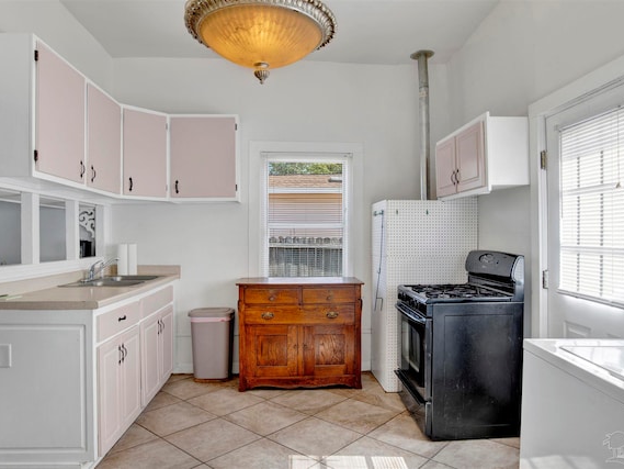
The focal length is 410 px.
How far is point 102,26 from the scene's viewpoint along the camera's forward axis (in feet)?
10.9

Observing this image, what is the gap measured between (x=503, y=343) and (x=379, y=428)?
987 millimetres

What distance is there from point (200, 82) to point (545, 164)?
3.02 meters

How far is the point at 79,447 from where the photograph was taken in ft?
7.28

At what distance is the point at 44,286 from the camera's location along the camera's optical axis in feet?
9.01

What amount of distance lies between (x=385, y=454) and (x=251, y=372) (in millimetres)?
1361

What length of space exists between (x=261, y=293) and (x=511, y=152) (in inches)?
83.8

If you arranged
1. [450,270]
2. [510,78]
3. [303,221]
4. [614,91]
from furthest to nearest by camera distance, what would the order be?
1. [303,221]
2. [450,270]
3. [510,78]
4. [614,91]

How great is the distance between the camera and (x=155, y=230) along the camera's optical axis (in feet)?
12.7

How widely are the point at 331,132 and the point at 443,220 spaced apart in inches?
53.8

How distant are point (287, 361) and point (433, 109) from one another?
272 cm

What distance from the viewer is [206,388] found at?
3.51 m

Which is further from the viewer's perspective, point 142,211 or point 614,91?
point 142,211

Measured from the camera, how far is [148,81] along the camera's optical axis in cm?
390

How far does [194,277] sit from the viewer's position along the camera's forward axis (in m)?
3.89

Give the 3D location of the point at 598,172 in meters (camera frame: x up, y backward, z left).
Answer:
(0.31, -2.08, -1.45)

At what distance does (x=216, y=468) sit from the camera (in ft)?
7.56

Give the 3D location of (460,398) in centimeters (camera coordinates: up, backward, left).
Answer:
(-102, -258, -93)

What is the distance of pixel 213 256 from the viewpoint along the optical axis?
3900 mm

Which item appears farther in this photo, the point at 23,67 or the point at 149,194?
the point at 149,194

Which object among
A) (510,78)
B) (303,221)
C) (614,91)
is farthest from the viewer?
(303,221)

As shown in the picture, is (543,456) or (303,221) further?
(303,221)

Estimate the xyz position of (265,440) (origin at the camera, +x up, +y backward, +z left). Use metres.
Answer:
(-1.30, -2.61, 0.29)
